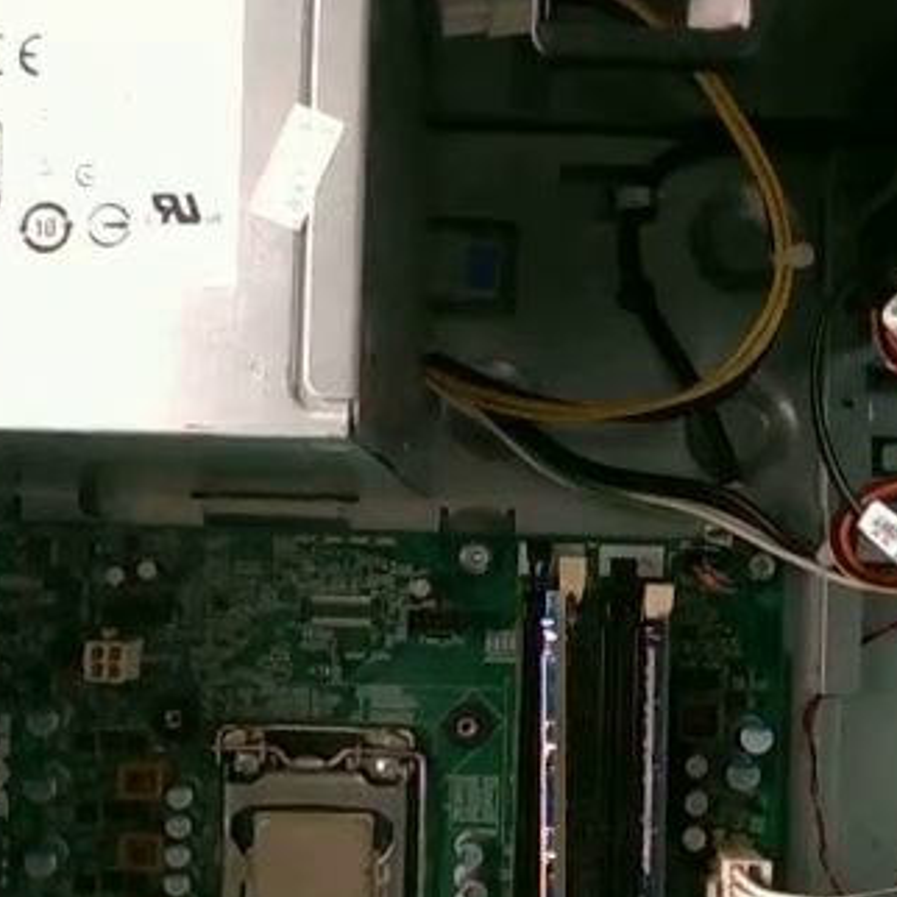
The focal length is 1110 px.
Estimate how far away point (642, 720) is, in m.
0.265
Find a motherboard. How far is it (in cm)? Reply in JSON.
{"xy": [204, 767], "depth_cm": 28.2}
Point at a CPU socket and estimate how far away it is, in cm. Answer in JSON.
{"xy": [321, 798], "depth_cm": 27.8}
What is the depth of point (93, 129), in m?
0.143
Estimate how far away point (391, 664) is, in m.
0.283
